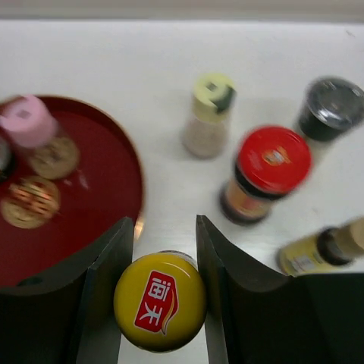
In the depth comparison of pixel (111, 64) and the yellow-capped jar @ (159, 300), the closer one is the yellow-capped jar @ (159, 300).
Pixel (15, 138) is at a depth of 0.306 meters.
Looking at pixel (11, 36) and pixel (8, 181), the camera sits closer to pixel (8, 181).
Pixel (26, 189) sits 0.383 meters from the camera.
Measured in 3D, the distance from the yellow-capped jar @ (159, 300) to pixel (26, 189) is 0.347 meters.
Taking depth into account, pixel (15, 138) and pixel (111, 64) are 0.227 meters apart.
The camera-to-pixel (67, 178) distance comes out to 0.391 meters.
